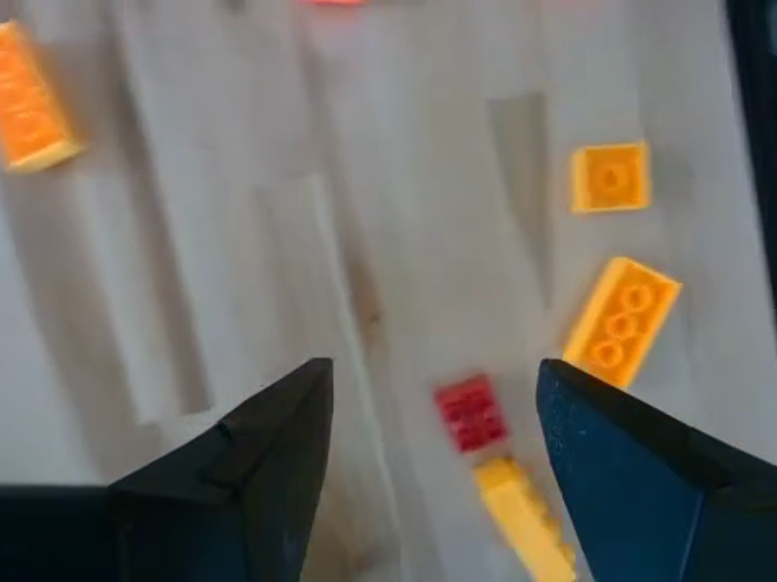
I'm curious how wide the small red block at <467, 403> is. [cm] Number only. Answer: 3.1
